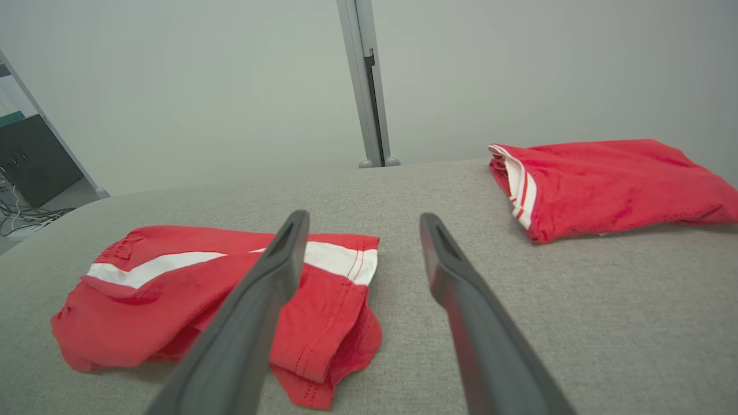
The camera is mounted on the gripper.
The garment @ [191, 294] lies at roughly 200 mm from the camera.
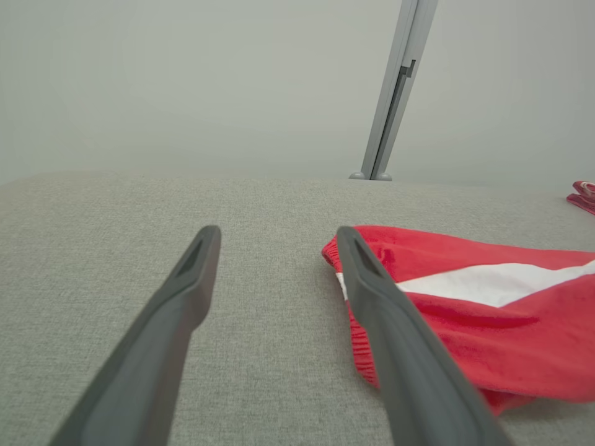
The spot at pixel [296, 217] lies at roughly 352 mm from the camera.
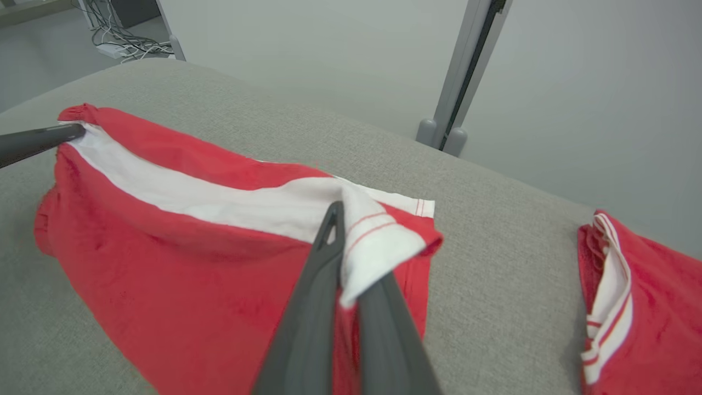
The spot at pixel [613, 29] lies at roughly 372 mm from the camera.
